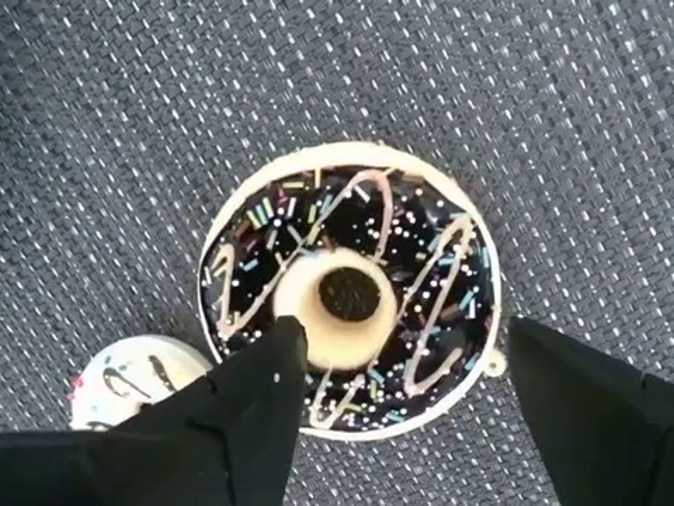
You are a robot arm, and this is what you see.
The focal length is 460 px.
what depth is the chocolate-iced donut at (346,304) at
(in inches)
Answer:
4.7 inches.
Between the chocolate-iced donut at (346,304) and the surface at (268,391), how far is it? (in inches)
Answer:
1.8 inches.
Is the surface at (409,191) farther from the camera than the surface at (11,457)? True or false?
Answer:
True.
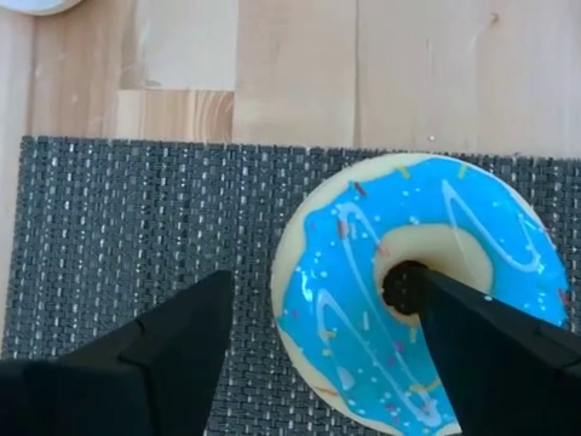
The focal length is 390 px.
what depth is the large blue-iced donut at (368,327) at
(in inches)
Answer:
4.1 inches.
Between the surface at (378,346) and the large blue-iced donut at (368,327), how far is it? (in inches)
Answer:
0.2 inches.
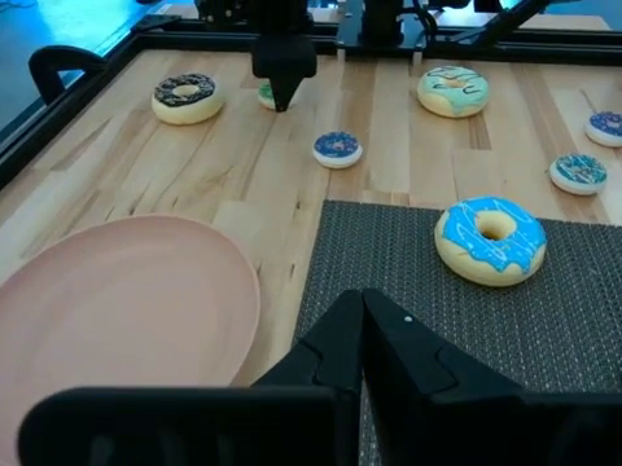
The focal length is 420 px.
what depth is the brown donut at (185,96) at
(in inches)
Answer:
19.2 inches.
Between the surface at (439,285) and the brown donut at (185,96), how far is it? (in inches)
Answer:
14.0 inches.
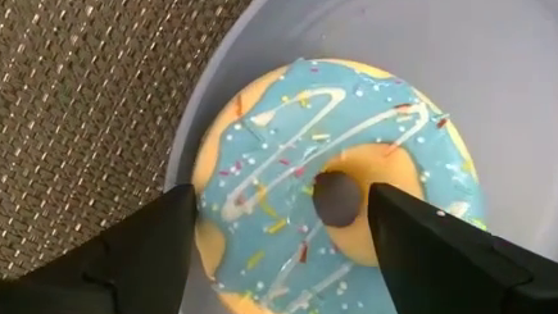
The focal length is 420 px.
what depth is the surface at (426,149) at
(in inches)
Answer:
4.5 inches.
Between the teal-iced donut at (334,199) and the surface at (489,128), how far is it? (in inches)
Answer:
3.2 inches.
